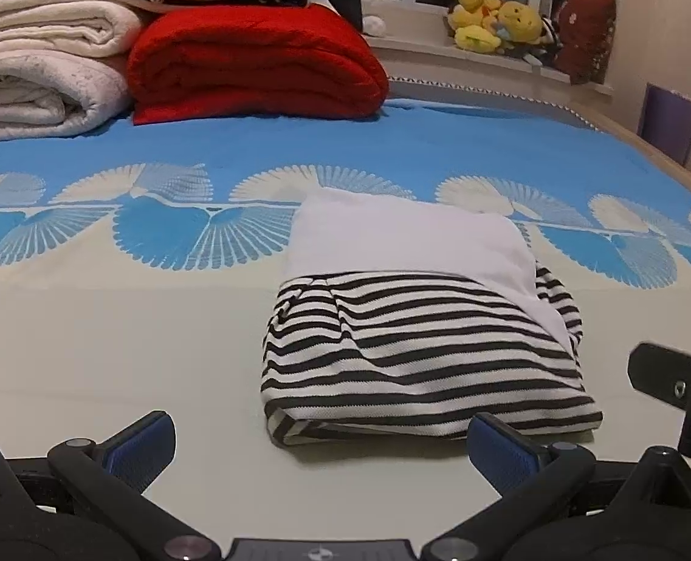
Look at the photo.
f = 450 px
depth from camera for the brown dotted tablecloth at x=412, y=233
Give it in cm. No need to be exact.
I can't answer that: there isn't a brown dotted tablecloth in the photo.

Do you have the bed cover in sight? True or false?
true

